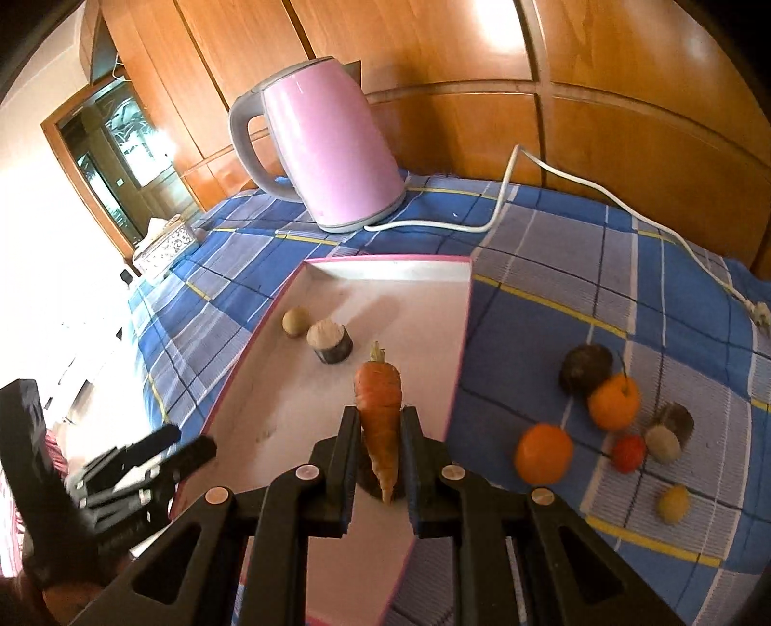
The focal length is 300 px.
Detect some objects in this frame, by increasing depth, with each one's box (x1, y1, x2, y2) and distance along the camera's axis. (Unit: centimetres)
small yellow fruit: [282, 307, 311, 338], 27.1 cm
pink electric kettle: [229, 57, 405, 233], 31.5 cm
tissue box: [133, 215, 199, 281], 53.8 cm

